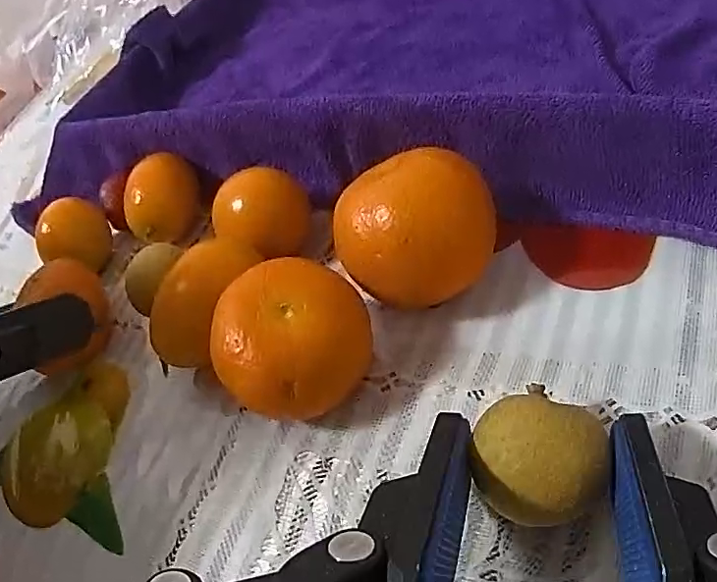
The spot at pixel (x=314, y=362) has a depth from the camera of 14 cm.
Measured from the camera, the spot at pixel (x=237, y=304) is 14 cm away.
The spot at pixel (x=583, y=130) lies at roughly 14 cm from the camera.
